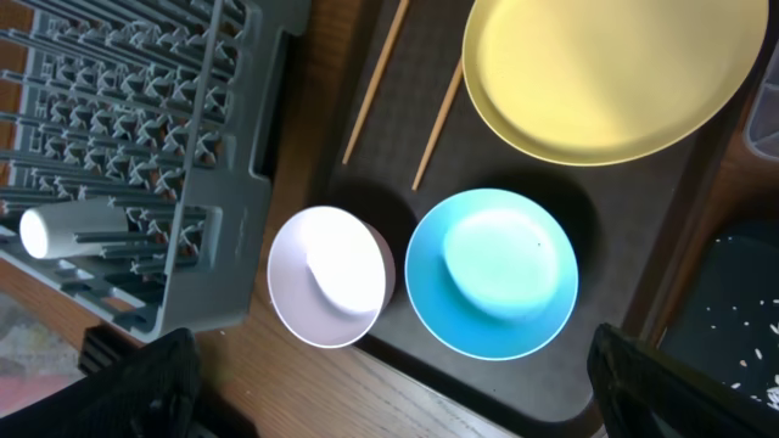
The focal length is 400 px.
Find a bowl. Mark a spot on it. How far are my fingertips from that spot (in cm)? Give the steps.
Where the fingertips would meet: pixel (385, 362), depth ≈ 9.5 cm
Bowl: pixel (491, 259), depth ≈ 31.7 cm
Forward = object depth − fingertip depth = 31.7 − 9.5 = 22.2 cm
Right of the fingertips ≈ 8.5 cm
Down from the fingertips ≈ -0.1 cm
Distance = √(forward² + right² + down²) = √(22.2² + 8.5² + (-0.1)²) = 23.8 cm
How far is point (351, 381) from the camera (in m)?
0.378
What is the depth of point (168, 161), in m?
0.465
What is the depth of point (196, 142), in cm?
33.3
